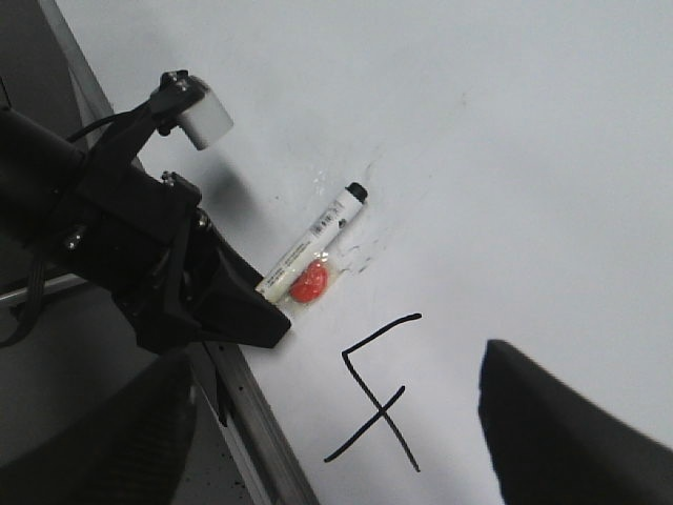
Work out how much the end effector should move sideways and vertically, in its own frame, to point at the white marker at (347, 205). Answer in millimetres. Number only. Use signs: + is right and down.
(7, 21)
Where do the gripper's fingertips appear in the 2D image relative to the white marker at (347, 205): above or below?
below
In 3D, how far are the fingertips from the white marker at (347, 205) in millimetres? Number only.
212
